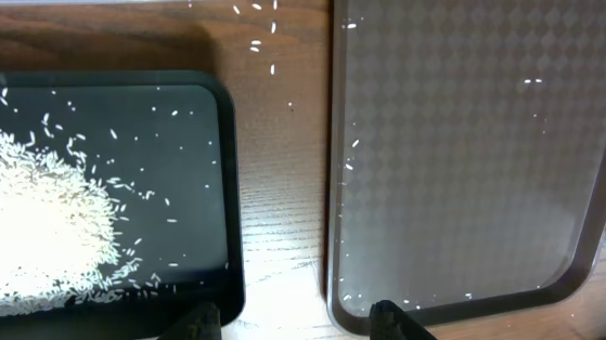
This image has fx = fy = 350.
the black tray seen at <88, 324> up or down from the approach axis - Down.
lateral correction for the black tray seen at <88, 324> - Left 15.6 cm.
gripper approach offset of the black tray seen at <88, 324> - 12.6 cm.
